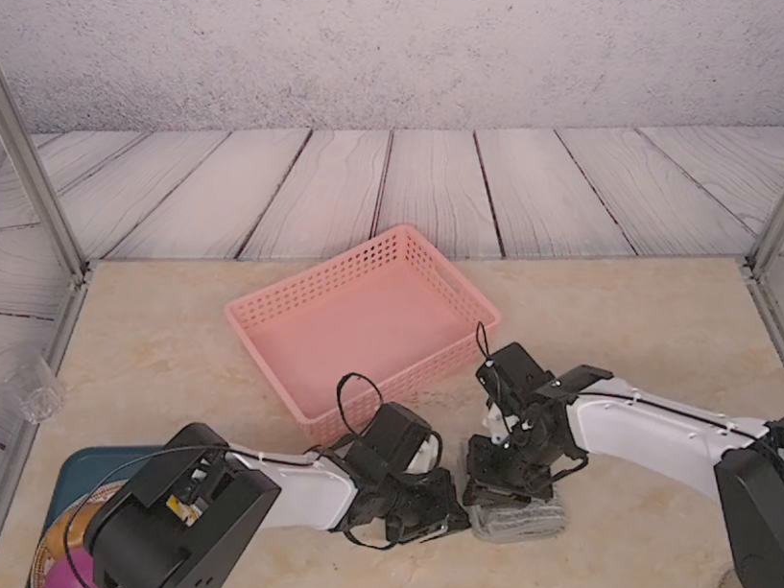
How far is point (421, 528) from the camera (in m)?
0.85
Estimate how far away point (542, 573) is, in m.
0.89
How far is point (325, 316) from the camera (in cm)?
114.2
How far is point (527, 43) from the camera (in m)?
0.98
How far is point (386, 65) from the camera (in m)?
1.00
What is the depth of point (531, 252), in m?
1.26
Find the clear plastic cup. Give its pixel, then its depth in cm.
(21, 376), 104.7 cm
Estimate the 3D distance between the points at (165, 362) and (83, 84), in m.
0.42
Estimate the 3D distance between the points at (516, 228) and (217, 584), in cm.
84.9
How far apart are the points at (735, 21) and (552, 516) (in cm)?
68.8
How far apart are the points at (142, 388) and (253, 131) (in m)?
0.42
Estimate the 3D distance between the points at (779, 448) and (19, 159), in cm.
104.5
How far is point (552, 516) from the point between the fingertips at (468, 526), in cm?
10.5
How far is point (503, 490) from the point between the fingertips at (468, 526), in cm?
11.9
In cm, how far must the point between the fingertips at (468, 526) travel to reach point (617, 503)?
20.2
